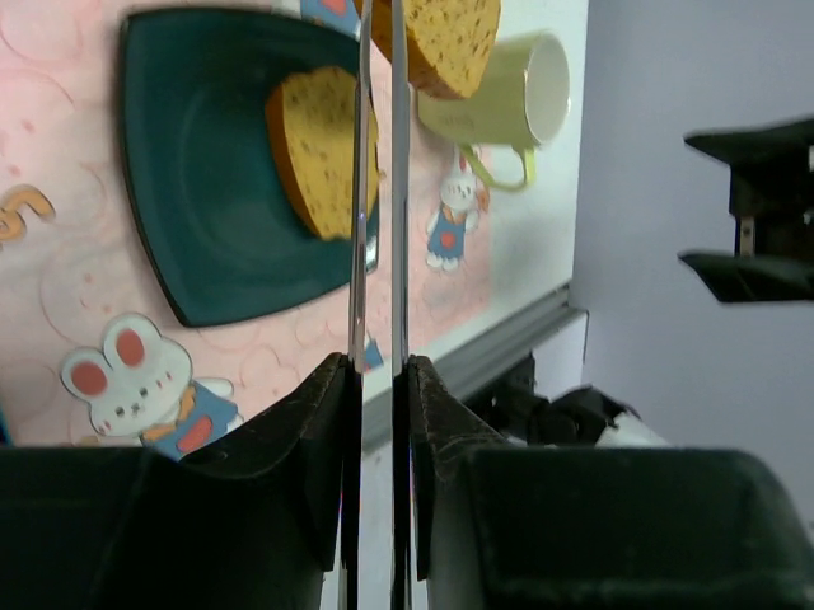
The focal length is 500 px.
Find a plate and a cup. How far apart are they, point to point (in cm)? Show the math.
Plate: at (233, 254), depth ~ 31.1 cm
Cup: at (518, 107), depth ~ 36.2 cm
Gap across the image ~ 22.1 cm
Depth gap = 36.2 - 31.1 = 5.1 cm
Distance = sqrt(gap across the image**2 + depth gap**2) = sqrt(22.1**2 + 5.1**2) = 22.7 cm
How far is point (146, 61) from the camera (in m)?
0.249
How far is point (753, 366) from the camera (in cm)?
69.9
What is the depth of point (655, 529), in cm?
3.1
